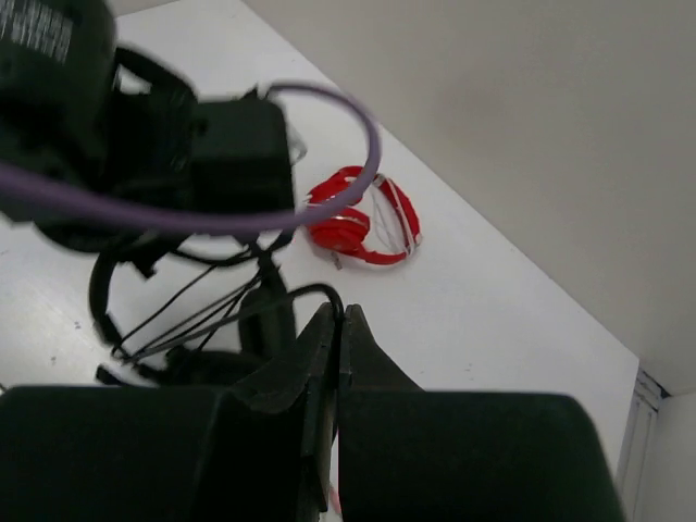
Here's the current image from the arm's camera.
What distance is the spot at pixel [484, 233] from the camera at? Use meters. 0.810
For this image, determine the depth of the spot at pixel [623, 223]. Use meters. 0.682
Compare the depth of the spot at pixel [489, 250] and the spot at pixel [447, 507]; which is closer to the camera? spot at pixel [447, 507]
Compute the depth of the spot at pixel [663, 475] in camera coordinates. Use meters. 0.720
